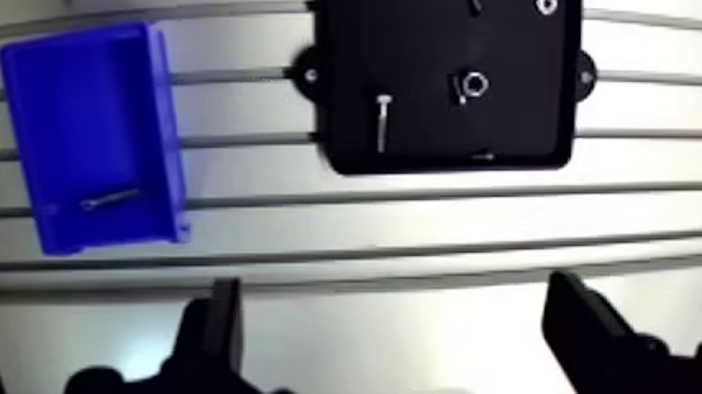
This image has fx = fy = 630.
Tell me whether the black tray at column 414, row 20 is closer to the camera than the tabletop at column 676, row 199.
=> yes
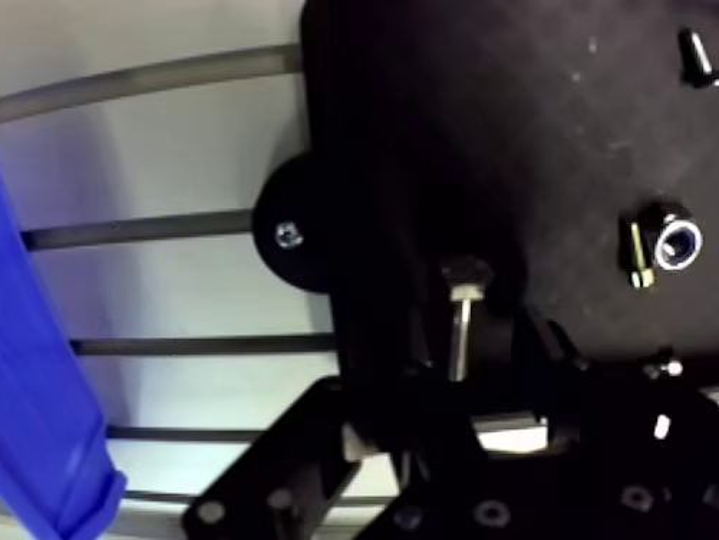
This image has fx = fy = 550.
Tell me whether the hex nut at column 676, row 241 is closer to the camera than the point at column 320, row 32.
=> no
